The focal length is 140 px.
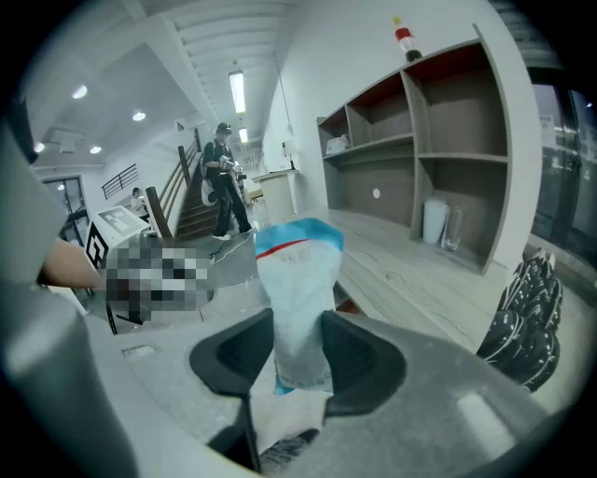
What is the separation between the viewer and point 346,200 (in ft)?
3.076

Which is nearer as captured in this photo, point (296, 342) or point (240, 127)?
point (296, 342)

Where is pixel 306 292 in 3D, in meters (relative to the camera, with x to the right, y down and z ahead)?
(0.004, 0.040, 0.105)

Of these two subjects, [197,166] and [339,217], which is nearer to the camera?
[339,217]

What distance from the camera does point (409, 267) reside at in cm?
31.0

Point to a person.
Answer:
(224, 176)

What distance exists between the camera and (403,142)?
38.6cm

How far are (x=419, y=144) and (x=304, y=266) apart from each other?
0.497 meters

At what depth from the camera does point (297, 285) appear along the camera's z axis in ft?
0.351

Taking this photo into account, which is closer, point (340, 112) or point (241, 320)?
point (241, 320)

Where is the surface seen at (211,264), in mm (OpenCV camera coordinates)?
(-981, 260, 1385)

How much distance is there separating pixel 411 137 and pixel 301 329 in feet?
1.839

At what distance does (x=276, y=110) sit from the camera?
179.2cm

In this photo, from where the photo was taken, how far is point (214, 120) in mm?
2350

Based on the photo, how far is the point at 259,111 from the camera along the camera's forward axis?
2581mm

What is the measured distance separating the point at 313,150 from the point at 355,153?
659mm

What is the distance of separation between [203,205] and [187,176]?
1.641 m

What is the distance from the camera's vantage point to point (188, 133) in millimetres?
3678
